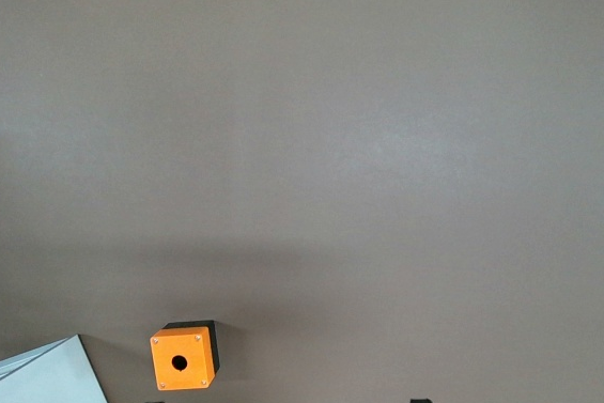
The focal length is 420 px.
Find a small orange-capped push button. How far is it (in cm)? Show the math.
Pixel: (183, 347)
Opposite edges: (153, 359), (217, 352)
Apparent size = sqrt((217 - 153)^2 + (359 - 352)^2) = 64 px
True size: about 8.8 cm
Distance = focal length * true size / apparent size = 420 * 8.8 / 64 = 57.8 cm
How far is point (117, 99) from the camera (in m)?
0.56
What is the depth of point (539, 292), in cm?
58.7
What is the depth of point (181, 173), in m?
0.58
